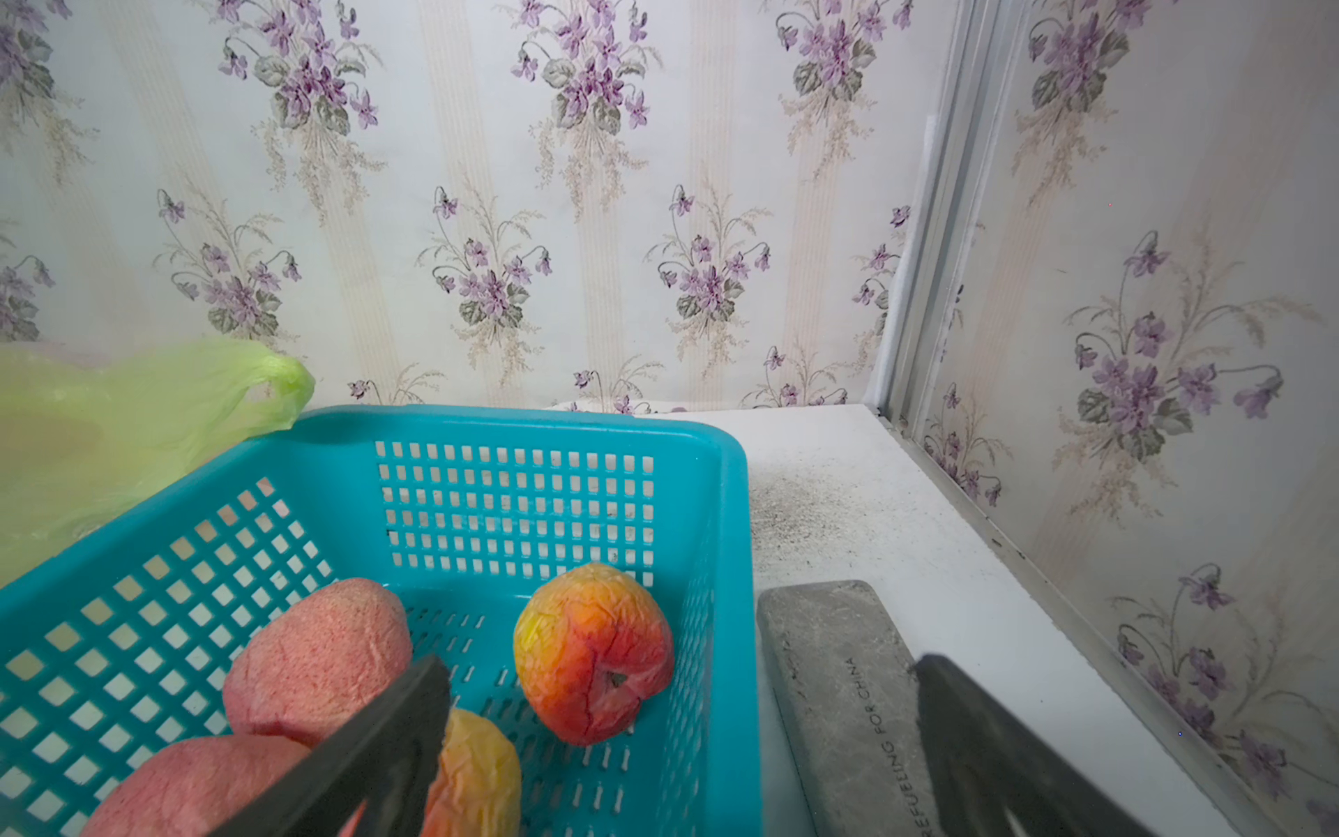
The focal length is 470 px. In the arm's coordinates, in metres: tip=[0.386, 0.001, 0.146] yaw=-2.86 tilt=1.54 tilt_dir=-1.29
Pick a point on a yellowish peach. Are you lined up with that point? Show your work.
Yellowish peach: at (477, 777)
Spot straight below the gripper: (680, 804)
Error right in the picture ≈ -0.069 m
Error up in the picture ≈ 0.025 m
Picture right, in the arm's axes = (cos(yaw), sin(yaw)) = (cos(-2.86), sin(-2.86)) = (-0.961, -0.278)
Picture up, in the arm's axes = (-sin(yaw), cos(yaw)) = (0.278, -0.961)
Move = error right × picture right + error up × picture up = -0.069 × (-0.961, -0.278) + 0.025 × (0.278, -0.961) = (0.073, -0.005) m
Goal = tip + move = (0.386, 0.001) + (0.073, -0.005) = (0.459, -0.004) m
Distance to move = √(0.073² + (-0.005)²) = 0.073 m
Lined up (within 0.02 m)? 0.073 ≥ 0.02, so no
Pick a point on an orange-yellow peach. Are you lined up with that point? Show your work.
Orange-yellow peach: at (593, 651)
Spot straight below the gripper: (680, 804)
Error right in the picture ≈ -0.036 m
Error up in the picture ≈ 0.072 m
Picture right, in the arm's axes = (cos(yaw), sin(yaw)) = (cos(-2.86), sin(-2.86)) = (-0.961, -0.278)
Picture up, in the arm's axes = (-sin(yaw), cos(yaw)) = (0.278, -0.961)
Move = error right × picture right + error up × picture up = -0.036 × (-0.961, -0.278) + 0.072 × (0.278, -0.961) = (0.055, -0.059) m
Goal = tip + move = (0.386, 0.001) + (0.055, -0.059) = (0.441, -0.058) m
Distance to move = √(0.055² + (-0.059)²) = 0.081 m
Lined up (within 0.02 m)? 0.081 ≥ 0.02, so no
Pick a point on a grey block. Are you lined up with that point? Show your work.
Grey block: at (839, 674)
Spot straight below the gripper: (680, 804)
Error right in the picture ≈ 0.076 m
Error up in the picture ≈ 0.083 m
Picture right, in the arm's axes = (cos(yaw), sin(yaw)) = (cos(-2.86), sin(-2.86)) = (-0.961, -0.278)
Picture up, in the arm's axes = (-sin(yaw), cos(yaw)) = (0.278, -0.961)
Move = error right × picture right + error up × picture up = 0.076 × (-0.961, -0.278) + 0.083 × (0.278, -0.961) = (-0.050, -0.101) m
Goal = tip + move = (0.386, 0.001) + (-0.050, -0.101) = (0.336, -0.100) m
Distance to move = √((-0.050)² + (-0.101)²) = 0.113 m
Lined up (within 0.02 m)? 0.113 ≥ 0.02, so no
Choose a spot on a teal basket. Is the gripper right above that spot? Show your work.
Teal basket: at (505, 450)
Spot straight below the gripper: (680, 804)
Error right in the picture ≈ -0.101 m
Error up in the picture ≈ 0.175 m
Picture right, in the arm's axes = (cos(yaw), sin(yaw)) = (cos(-2.86), sin(-2.86)) = (-0.961, -0.278)
Picture up, in the arm's axes = (-sin(yaw), cos(yaw)) = (0.278, -0.961)
Move = error right × picture right + error up × picture up = -0.101 × (-0.961, -0.278) + 0.175 × (0.278, -0.961) = (0.146, -0.140) m
Goal = tip + move = (0.386, 0.001) + (0.146, -0.140) = (0.532, -0.139) m
Distance to move = √(0.146² + (-0.140)²) = 0.202 m
Lined up (within 0.02 m)? 0.202 ≥ 0.02, so no
